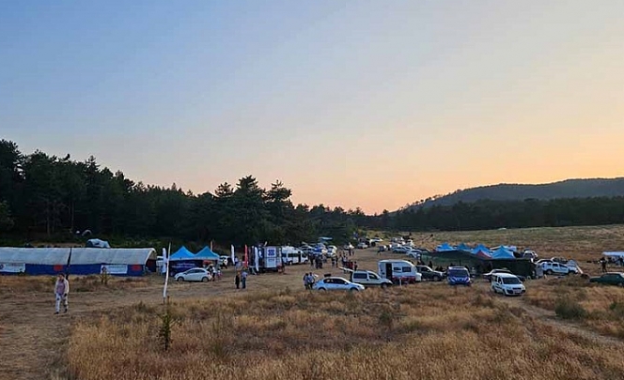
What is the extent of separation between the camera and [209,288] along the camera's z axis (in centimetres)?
3806

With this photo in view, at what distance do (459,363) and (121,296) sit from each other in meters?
25.7

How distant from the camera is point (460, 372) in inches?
403

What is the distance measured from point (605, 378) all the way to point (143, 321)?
15464mm

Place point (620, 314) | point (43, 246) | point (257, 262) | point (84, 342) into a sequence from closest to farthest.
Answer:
point (84, 342) → point (620, 314) → point (257, 262) → point (43, 246)

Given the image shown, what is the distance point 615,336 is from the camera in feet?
53.5

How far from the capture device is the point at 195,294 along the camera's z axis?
33.2 metres

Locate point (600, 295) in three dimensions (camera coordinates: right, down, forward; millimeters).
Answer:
(16304, 5967, 28045)

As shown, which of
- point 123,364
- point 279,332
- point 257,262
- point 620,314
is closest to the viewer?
point 123,364

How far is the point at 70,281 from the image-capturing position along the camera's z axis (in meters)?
42.3

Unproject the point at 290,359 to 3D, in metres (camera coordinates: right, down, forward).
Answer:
(-0.50, 4.04, 11.76)

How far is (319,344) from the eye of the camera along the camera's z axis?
14428 millimetres

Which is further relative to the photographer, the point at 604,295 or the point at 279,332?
the point at 604,295

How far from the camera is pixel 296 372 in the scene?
33.5ft

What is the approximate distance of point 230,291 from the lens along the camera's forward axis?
3494cm

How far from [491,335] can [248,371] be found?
27.9 feet

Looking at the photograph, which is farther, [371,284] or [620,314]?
[371,284]

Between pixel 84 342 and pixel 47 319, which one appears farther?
pixel 47 319

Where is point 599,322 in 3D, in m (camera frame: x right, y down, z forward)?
(10.81, 5.00, 18.65)

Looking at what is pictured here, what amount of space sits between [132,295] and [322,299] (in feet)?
45.3

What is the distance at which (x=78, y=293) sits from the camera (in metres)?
33.1

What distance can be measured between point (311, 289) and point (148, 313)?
14191mm

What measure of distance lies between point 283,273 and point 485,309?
111 feet
